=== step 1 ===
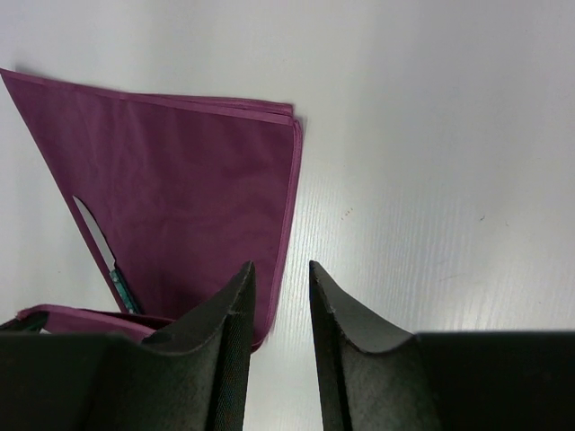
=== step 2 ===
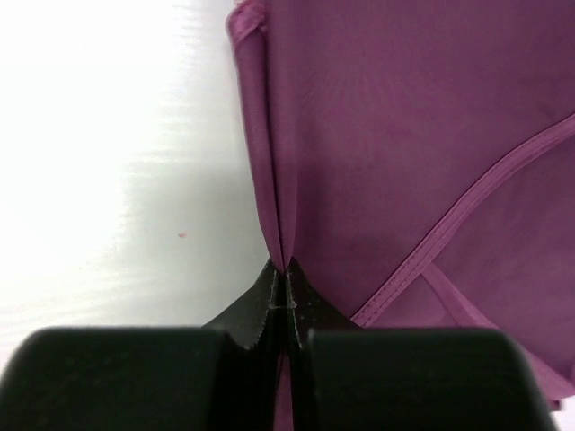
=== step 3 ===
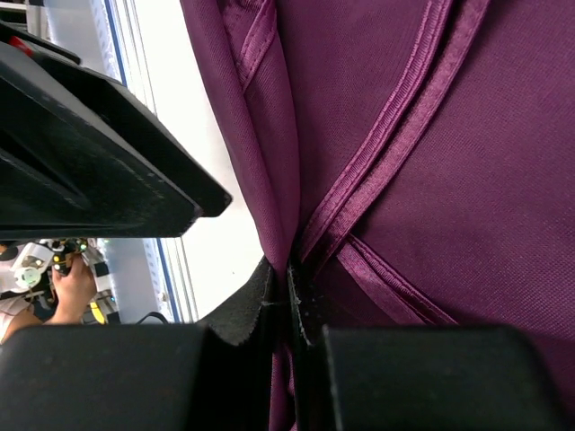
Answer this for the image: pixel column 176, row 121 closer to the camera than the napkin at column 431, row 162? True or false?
False

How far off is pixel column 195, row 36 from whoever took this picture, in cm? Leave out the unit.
13.1

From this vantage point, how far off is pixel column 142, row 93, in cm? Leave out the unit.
30.3

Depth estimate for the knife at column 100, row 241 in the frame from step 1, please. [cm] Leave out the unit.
45.4

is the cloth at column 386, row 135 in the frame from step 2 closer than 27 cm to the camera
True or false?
True

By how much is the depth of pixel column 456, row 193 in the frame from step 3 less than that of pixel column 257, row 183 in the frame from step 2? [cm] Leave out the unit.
4.3

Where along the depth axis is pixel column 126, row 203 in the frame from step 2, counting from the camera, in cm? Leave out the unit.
12.7

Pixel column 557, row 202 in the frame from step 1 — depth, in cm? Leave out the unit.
24.3

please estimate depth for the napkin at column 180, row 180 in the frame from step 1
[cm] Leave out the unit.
38.4

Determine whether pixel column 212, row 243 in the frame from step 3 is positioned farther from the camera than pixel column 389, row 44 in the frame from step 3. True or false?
True

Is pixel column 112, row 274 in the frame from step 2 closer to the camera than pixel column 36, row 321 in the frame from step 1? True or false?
True

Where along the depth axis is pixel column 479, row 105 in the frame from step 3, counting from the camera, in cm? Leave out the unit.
8.5

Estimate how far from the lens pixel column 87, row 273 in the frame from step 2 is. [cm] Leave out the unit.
13.0

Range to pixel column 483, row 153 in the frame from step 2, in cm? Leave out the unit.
17.1

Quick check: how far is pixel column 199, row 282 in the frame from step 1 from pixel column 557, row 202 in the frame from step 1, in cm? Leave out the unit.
33.3

